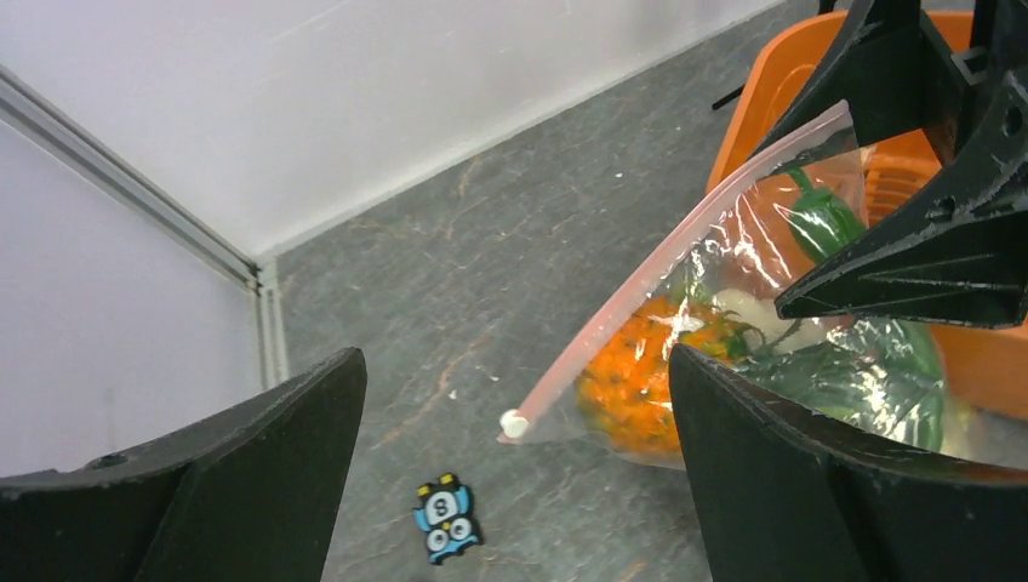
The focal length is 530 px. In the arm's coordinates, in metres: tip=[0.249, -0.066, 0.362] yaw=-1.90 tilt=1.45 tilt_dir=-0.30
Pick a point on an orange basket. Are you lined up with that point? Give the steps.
Orange basket: at (983, 352)
Spot straight below the gripper: (634, 531)
Gap right in the picture ≈ 0.243 m
Gap up in the picture ≈ 0.079 m
Picture right, in the arm's axes = (cos(yaw), sin(yaw)) = (cos(-1.90), sin(-1.90)) = (-0.323, -0.946)
Picture up, in the arm's axes = (-sin(yaw), cos(yaw)) = (0.946, -0.323)
Move = gap right × picture right + gap up × picture up = 0.243 × (-0.323, -0.946) + 0.079 × (0.946, -0.323) = (-0.004, -0.255) m
Target = tip + move = (0.249, -0.066) + (-0.004, -0.255) = (0.245, -0.321) m
Distance to move = √((-0.004)² + (-0.255)²) = 0.255 m
Lined up (within 0.02 m)? 0.255 ≥ 0.02, so no
